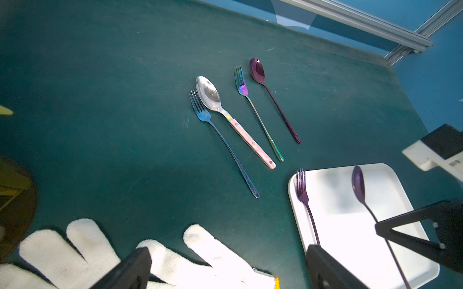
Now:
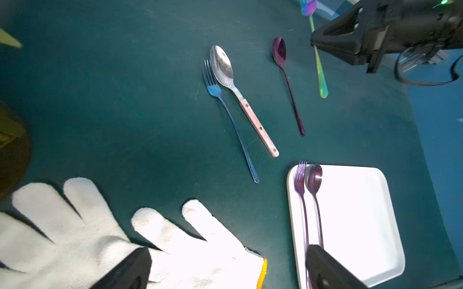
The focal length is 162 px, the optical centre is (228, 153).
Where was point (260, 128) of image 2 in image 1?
[253, 143]
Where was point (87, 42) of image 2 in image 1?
[85, 94]
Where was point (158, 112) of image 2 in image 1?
[152, 145]
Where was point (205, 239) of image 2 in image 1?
[210, 265]
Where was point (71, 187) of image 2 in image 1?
[73, 229]
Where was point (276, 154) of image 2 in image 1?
[273, 165]
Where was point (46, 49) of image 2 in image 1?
[50, 107]
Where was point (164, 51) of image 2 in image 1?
[154, 89]
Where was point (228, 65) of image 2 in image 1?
[214, 91]
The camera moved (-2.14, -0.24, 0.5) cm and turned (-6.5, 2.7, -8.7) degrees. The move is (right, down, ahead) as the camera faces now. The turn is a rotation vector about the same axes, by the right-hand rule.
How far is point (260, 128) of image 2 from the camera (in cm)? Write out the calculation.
Same point in image 1: (253, 143)
Lens distortion: small
Without the rotation = (253, 143) rotated by (6.5, -2.7, 8.7) degrees = (248, 128)
Disparity in x = 248 - 260 = -12 px
Pixels from centre = 248 - 228 = 20 px
Depth = (focal length · move right - pixels from centre · move ahead) / disparity = (162 · (-2.14) - 20 · 0.5) / (-12) = (-346.68 - 10) / (-12) = -356.68 / (-12) = 29.7 cm
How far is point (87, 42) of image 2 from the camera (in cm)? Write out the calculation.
Same point in image 1: (85, 94)
Lens distortion: small, but non-square pixels can throw off triangulation
Estimated depth ≈ 22.3 cm
